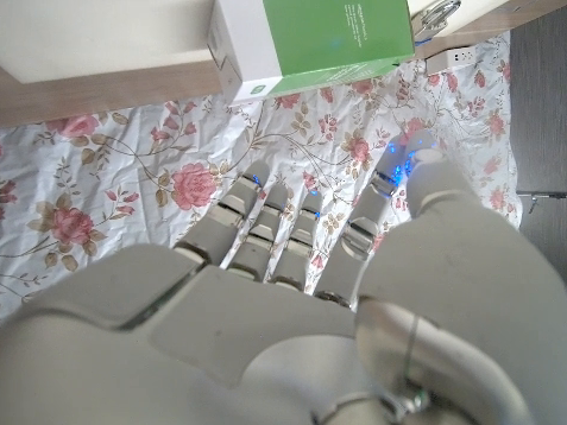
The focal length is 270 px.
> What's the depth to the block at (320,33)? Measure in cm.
23.7
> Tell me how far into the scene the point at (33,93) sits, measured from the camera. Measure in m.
0.350
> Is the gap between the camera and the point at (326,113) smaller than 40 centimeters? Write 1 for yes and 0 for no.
0
